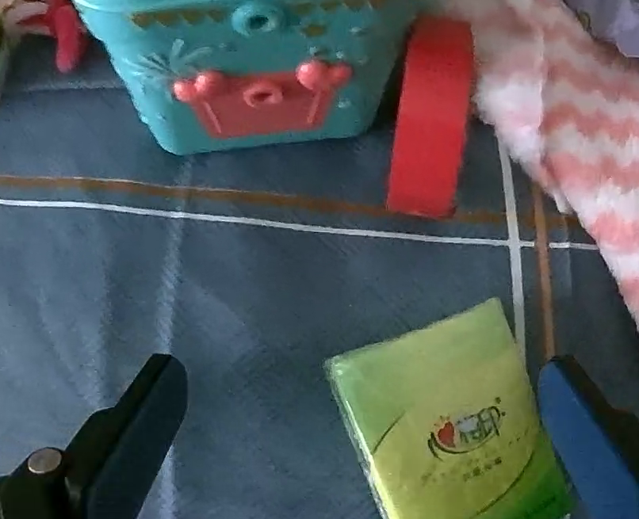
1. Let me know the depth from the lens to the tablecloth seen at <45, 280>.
around 136 mm
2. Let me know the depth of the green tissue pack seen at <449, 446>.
around 104 mm
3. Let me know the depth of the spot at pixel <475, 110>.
around 144 mm
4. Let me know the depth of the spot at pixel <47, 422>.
around 124 mm
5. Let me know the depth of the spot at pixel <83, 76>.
around 155 mm
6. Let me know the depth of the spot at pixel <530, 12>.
around 131 mm
